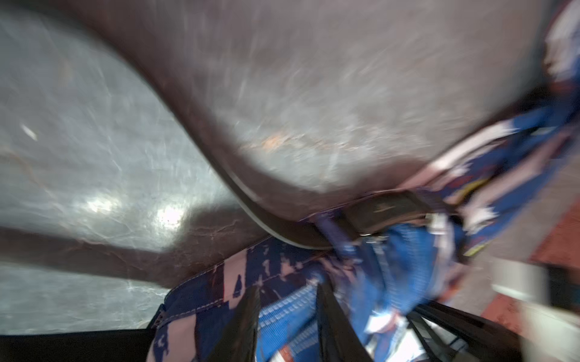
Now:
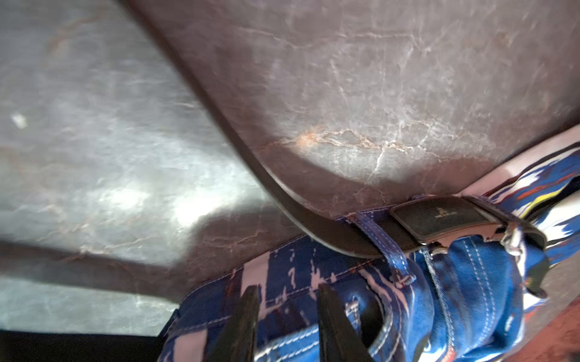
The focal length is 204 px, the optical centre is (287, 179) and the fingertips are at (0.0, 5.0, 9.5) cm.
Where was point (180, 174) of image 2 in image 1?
[167, 174]
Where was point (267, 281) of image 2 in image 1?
[246, 271]
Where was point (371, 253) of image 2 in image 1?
[325, 245]
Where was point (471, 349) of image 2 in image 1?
[412, 308]
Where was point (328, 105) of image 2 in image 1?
[287, 116]
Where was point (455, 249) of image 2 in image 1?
[396, 233]
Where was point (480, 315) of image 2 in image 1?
[414, 281]
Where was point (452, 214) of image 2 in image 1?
[391, 208]
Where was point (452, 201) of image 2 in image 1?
[392, 196]
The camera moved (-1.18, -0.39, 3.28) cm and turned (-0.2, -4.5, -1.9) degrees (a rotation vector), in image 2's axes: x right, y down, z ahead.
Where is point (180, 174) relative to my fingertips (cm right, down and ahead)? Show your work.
Match in image 1: (167, 174)
Lens distortion: small
Without the rotation = (167, 174) rotated by (0.2, 4.5, 1.9) degrees = (188, 170)
Parallax in x = 188 - 180 = 8 px, too small to triangulate
Estimated depth ~ 12.2 cm
Right of the camera = (x - centre x) * depth / focal length = (180 - 287) * 12.2 / 204 = -6.4 cm
Down from the camera = (y - centre y) * depth / focal length = (174 - 179) * 12.2 / 204 = -0.3 cm
Offset = (right, down, depth) - fingertips = (-6.4, -0.3, 12.2) - (0.0, 5.0, 9.5) = (-6.4, -5.3, 2.7) cm
Between the fingers? no
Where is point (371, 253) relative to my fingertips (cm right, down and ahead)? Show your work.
Match in image 1: (325, 245)
Lens distortion: small
Without the rotation = (325, 245) rotated by (0.2, 4.5, 1.9) degrees = (340, 247)
Parallax in x = 340 - 371 = -31 px
Pixels from centre = 340 - 287 = 53 px
Depth = (focal length * move right - pixels from centre * move ahead) / parallax = (204 * (-1.18) - 53 * 3.28) / (-31) = (-240.72 - 173.84) / (-31) = -414.56 / (-31) = 13.4 cm
Right of the camera ~ 5.5 cm
Down from the camera ~ 4.5 cm
Offset = (right, down, depth) - fingertips = (5.5, 4.5, 13.4) - (0.0, 5.0, 9.5) = (5.5, -0.5, 3.9) cm
Between the fingers? no
